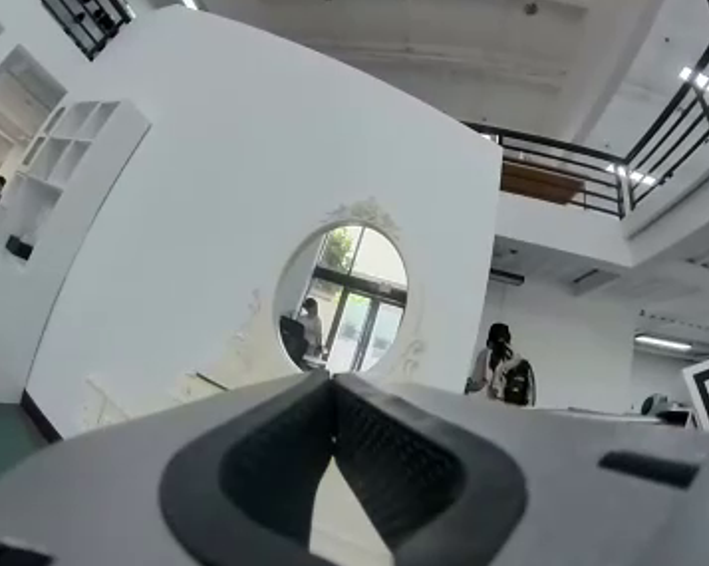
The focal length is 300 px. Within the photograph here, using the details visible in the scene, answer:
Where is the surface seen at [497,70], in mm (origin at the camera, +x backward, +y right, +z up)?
(-4071, 2541, 3526)

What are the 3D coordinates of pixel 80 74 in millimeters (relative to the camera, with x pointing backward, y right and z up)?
(-2003, -3036, 2182)

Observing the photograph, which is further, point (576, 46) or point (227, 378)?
point (576, 46)

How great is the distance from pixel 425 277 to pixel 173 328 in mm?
1021

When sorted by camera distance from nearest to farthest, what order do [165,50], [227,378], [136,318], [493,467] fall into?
[493,467], [227,378], [136,318], [165,50]

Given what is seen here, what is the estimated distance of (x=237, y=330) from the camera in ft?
3.471

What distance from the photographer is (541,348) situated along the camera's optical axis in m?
3.454

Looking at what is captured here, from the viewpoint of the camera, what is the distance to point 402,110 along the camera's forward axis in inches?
49.57

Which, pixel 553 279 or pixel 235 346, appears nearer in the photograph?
pixel 235 346

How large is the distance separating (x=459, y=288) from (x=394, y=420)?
39.70 inches

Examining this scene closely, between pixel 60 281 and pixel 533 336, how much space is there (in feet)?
14.816

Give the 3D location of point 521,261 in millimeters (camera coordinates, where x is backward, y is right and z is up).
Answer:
(-3308, 1966, 210)

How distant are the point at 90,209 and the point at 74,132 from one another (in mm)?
621

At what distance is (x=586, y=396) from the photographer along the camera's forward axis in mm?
3208

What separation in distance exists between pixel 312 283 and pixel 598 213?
3297 millimetres

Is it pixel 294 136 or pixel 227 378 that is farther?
pixel 294 136

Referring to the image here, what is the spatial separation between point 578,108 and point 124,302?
6263 mm

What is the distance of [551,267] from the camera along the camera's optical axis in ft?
10.559

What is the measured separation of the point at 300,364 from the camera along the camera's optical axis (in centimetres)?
104.6

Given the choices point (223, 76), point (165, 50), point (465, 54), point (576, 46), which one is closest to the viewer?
point (223, 76)

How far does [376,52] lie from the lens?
4.428m

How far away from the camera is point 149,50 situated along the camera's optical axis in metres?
1.831

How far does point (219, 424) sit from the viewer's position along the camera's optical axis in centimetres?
7.6
